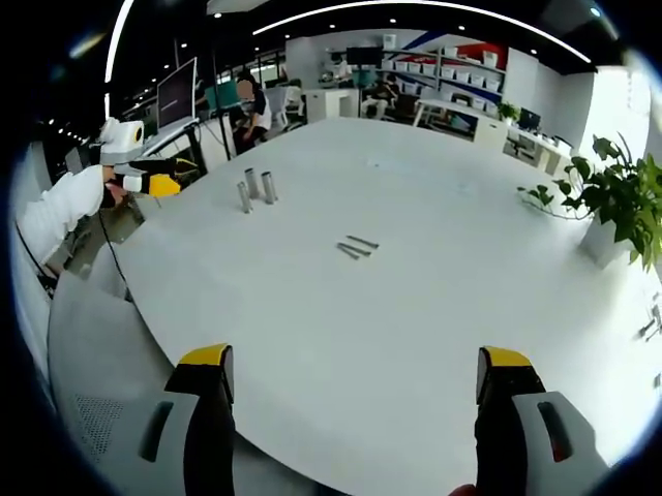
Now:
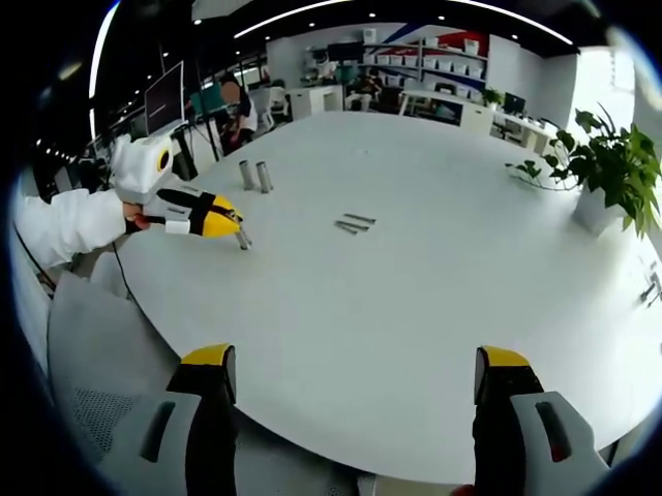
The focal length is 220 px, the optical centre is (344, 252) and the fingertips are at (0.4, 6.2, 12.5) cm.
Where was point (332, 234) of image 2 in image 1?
[334, 256]
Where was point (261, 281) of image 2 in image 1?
[259, 298]
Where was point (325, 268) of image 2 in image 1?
[323, 292]
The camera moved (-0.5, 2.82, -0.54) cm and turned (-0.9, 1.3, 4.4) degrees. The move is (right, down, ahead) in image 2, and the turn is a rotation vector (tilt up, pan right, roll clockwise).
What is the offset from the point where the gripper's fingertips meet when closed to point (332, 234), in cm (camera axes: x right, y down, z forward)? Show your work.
Same point in image 1: (334, 256)
Lens distortion: small
With the camera's turn undone = (334, 256) rotated by (0.9, -1.3, -4.4) degrees = (329, 253)
Shift in y = 253 - 234 = 19 px
Pixels from centre = 253 - 252 = 1 px
Depth = (focal length * move down - pixels from centre * move ahead) / shift = (220 * 2.82 - 1 * (-0.54)) / 19 = (620.4 - (-0.54)) / 19 = 620.94 / 19 = 32.7 cm
Right of the camera ~ -1.7 cm
Down from the camera ~ -2.8 cm
Offset = (right, down, depth) - fingertips = (-1.7, -2.8, 32.7) - (0.4, 6.2, 12.5) = (-2.1, -9.0, 20.2) cm
Between the fingers? no
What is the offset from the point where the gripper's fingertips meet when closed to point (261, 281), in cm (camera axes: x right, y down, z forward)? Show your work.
Same point in image 1: (259, 298)
Lens distortion: too large to triangulate
Depth ~ 26.5 cm
Right of the camera ~ -10.6 cm
Down from the camera ~ 3.7 cm
Offset = (right, down, depth) - fingertips = (-10.6, 3.7, 26.5) - (0.4, 6.2, 12.5) = (-11.0, -2.5, 14.0) cm
Between the fingers? no
